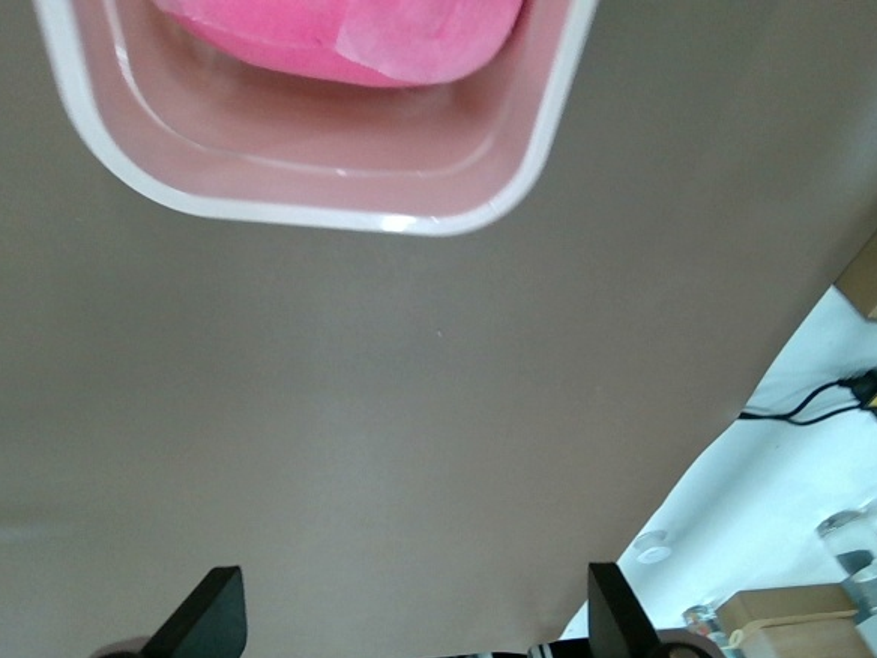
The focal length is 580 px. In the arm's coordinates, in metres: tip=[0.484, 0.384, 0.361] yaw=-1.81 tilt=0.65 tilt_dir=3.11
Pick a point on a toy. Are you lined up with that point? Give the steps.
Toy: pixel (347, 38)
Where the gripper would land if lowered vertically: (366, 188)
Error right in the image ≈ 0.000 m
Error up in the image ≈ 0.069 m
Image right, in the arm's axes = (cos(yaw), sin(yaw)) = (cos(-1.81), sin(-1.81)) = (-0.237, -0.972)
Image up, in the arm's axes = (-sin(yaw), cos(yaw)) = (0.972, -0.237)
Move = error right × image right + error up × image up = 0.000 × (-0.237, -0.972) + 0.069 × (0.972, -0.237) = (0.067, -0.016) m
New position = tip + move = (0.484, 0.384) + (0.067, -0.016) = (0.551, 0.368) m
Length of the move = √(0.067² + (-0.016)²) = 0.069 m
Lined up (within 0.02 m)? 0.069 ≥ 0.02, so no
